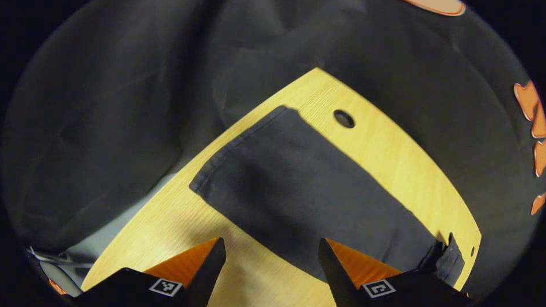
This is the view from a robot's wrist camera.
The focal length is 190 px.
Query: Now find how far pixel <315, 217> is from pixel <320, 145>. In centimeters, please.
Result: About 15.0 centimeters.
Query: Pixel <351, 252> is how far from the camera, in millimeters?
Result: About 106 millimeters.
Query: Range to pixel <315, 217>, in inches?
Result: About 10.1 inches.
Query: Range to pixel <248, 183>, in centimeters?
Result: About 25.2 centimeters.
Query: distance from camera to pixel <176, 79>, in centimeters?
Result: About 49.0 centimeters.
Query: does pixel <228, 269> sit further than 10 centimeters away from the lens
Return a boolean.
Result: True
